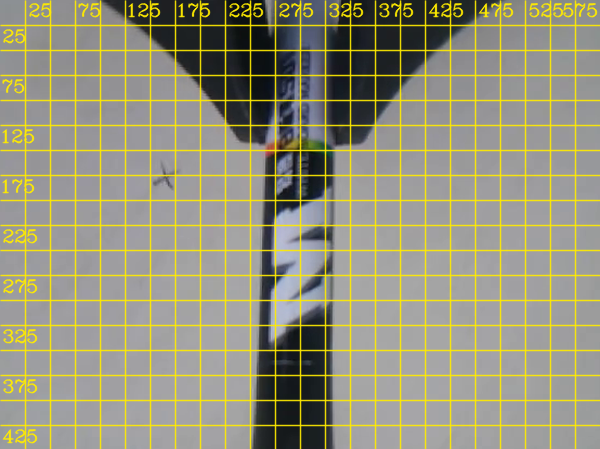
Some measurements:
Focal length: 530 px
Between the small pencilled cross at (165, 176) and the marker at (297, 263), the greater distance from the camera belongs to the small pencilled cross.
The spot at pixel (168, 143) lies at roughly 184 millimetres from the camera.
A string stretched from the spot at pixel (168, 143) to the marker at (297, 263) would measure 109 millimetres.
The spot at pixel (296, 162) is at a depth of 96 millimetres.
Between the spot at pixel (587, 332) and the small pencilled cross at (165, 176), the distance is 208 millimetres.
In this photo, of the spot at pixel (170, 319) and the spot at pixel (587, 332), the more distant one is the spot at pixel (587, 332).
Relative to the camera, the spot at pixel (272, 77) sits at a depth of 104 millimetres.
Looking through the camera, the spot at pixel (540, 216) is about 252 millimetres away.
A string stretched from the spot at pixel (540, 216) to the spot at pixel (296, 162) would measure 193 millimetres.
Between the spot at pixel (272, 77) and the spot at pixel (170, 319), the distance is 100 millimetres.
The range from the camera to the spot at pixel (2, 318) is 155 millimetres.
